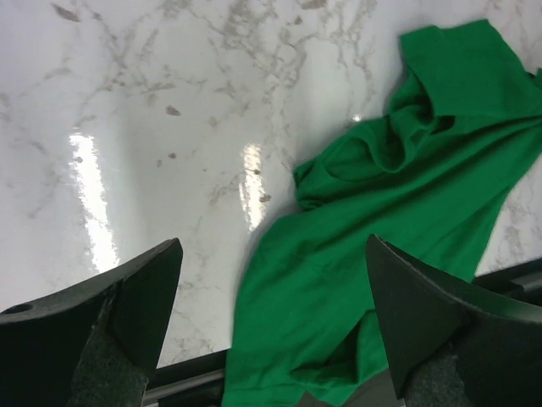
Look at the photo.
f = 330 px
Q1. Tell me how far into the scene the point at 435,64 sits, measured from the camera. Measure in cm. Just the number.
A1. 32.1

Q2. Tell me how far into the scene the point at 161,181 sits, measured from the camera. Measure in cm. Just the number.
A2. 25.8

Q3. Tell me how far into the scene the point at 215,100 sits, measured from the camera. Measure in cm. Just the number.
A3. 26.1

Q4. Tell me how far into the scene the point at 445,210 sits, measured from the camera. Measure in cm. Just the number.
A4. 34.4

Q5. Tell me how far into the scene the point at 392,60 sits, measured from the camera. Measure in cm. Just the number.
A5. 31.1

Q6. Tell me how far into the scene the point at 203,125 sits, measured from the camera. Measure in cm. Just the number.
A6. 26.1

